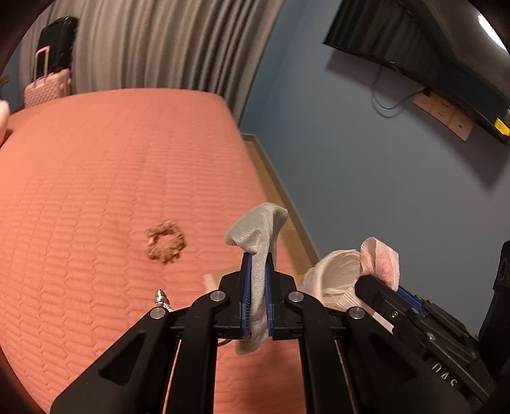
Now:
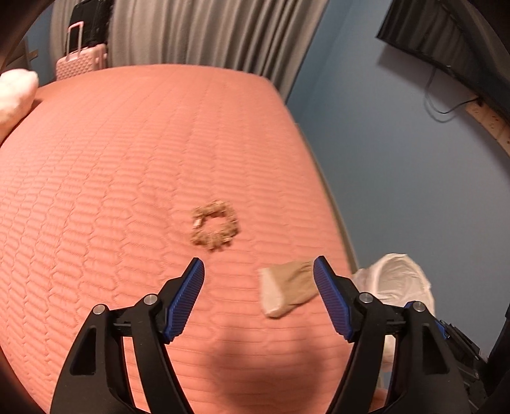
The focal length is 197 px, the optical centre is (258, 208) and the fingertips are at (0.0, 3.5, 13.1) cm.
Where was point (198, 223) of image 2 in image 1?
[152, 241]
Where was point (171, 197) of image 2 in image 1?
[129, 221]
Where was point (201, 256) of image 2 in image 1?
[156, 268]
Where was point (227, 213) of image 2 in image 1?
[174, 231]
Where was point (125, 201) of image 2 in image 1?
[93, 227]
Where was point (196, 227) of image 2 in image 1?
[150, 245]
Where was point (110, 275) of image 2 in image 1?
[87, 290]
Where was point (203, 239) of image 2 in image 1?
[156, 254]
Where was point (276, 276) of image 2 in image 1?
[216, 279]
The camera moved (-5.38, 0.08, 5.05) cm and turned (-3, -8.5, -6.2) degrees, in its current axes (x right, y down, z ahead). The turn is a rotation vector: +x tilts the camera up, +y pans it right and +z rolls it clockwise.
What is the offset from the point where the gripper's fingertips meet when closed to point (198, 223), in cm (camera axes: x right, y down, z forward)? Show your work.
Match in image 1: (152, 241)
Lens distortion: too large to triangulate
Estimated depth ≈ 27.2 cm
Right of the camera ≈ -8.6 cm
Down from the camera ≈ 2.2 cm
From the fingertips = (right, down, depth) - fingertips = (-8.6, 2.2, 27.2) - (0.0, 3.5, 13.1) = (-8.6, -1.3, 14.1) cm
Is that point where the fingertips would close? no
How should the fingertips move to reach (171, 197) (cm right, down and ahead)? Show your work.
Match in image 1: (129, 221)
Lens distortion: too large to triangulate
Estimated depth ≈ 30.0 cm
Right of the camera ≈ -14.4 cm
Down from the camera ≈ -1.7 cm
From the fingertips = (right, down, depth) - fingertips = (-14.4, -1.7, 30.0) - (0.0, 3.5, 13.1) = (-14.4, -5.2, 16.9) cm
Is that point where the fingertips would close? no
